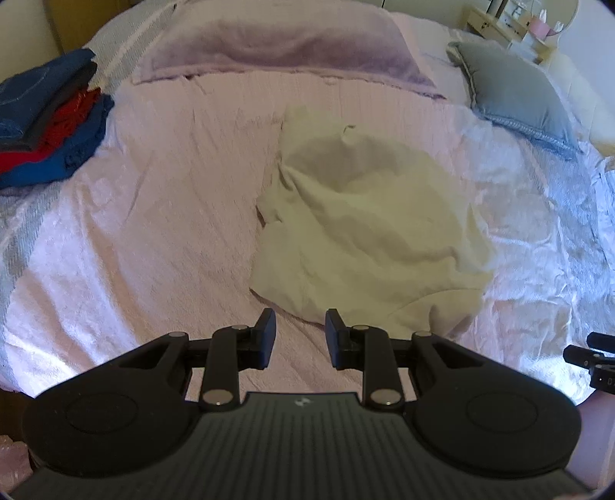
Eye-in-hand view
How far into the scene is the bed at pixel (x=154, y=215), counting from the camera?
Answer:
Close to 15.1 inches.
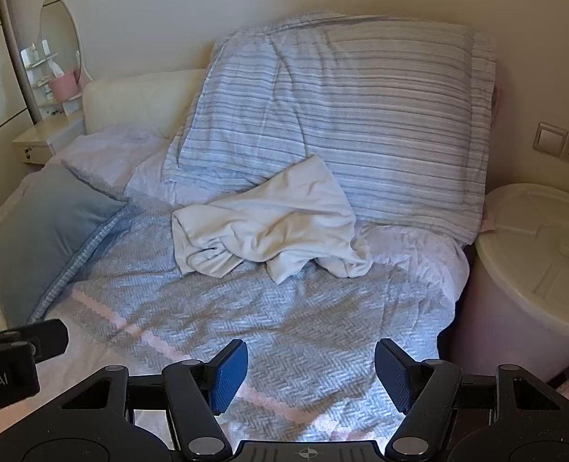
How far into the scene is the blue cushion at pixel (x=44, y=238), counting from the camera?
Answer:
Close to 26.3 inches.
